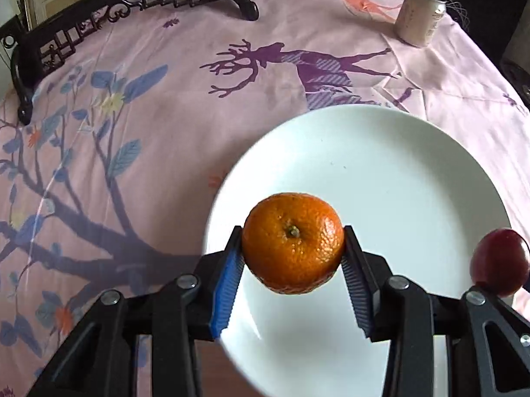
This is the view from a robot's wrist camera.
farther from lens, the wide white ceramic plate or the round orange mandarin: wide white ceramic plate
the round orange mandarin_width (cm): 4
